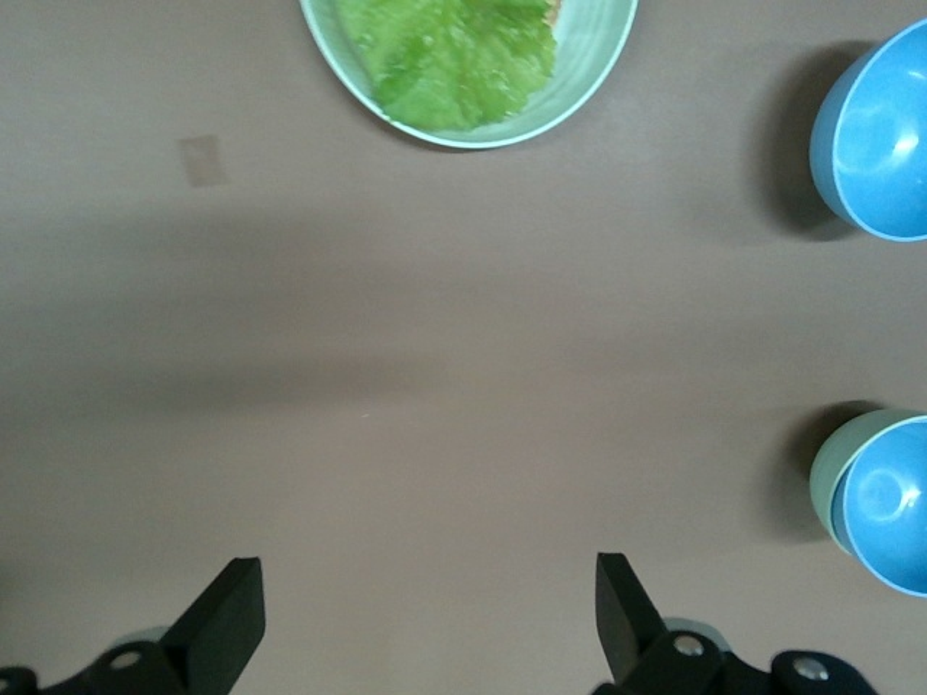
Should the hand be moved left or right to match up with the blue bowl at x=871, y=126? Reply in plain English. The blue bowl at x=871, y=126 lies to the gripper's right.
How much approach distance remains between the fingertips and the blue bowl at x=871, y=126? Reply in plain English. The forward distance from the fingertips along the approach axis to the blue bowl at x=871, y=126 is 9.3 inches.
Up or down, and how much, to bring the fingers in line with the blue bowl at x=871, y=126 in the wrist camera picture? Reply in plain English. In gripper coordinates, the vertical delta from the gripper's pointing axis to the blue bowl at x=871, y=126 is 7.8 inches up.
